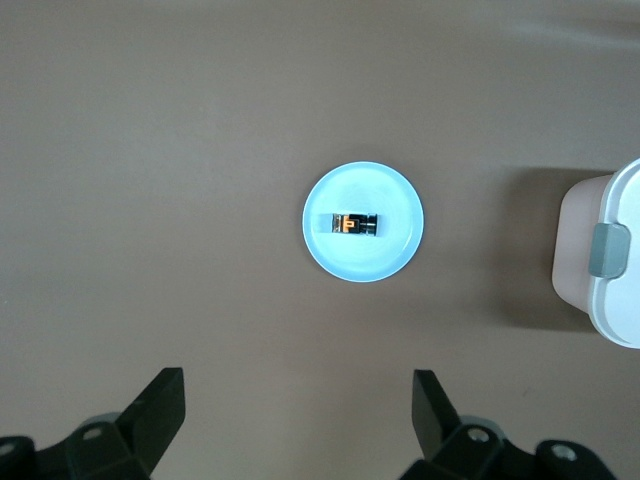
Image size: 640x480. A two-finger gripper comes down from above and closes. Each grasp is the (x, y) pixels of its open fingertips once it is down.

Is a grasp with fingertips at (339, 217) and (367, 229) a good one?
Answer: No

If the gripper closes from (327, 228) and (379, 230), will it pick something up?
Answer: Yes

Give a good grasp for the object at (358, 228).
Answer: [[352, 238], [354, 207]]

